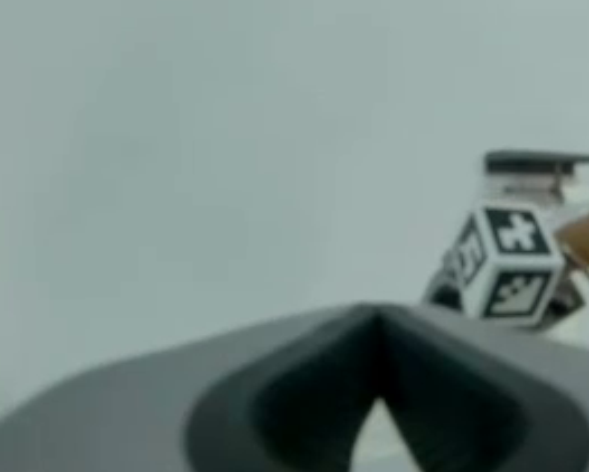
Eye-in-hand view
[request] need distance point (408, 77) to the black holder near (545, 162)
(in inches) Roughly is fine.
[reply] I'd say 14 inches.
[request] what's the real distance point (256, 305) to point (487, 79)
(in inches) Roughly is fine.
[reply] The distance is about 27 inches.
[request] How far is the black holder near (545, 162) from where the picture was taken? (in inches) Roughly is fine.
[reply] It's 23 inches away.
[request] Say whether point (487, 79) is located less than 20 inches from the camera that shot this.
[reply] No
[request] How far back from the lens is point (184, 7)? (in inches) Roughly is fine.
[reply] Somewhere near 23 inches.
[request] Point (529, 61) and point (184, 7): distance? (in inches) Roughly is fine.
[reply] ~32 inches
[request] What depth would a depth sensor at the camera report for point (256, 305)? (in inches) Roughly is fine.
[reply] Depth: 27 inches.
